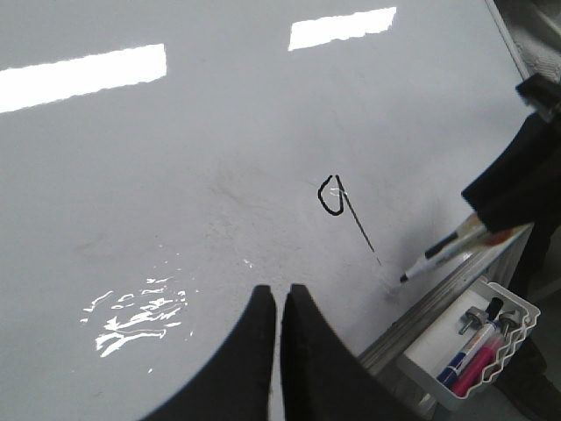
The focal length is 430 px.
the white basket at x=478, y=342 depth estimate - 0.536 m
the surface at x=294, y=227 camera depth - 0.337 m
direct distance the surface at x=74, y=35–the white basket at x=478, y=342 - 0.536 m
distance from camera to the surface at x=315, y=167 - 0.368 m
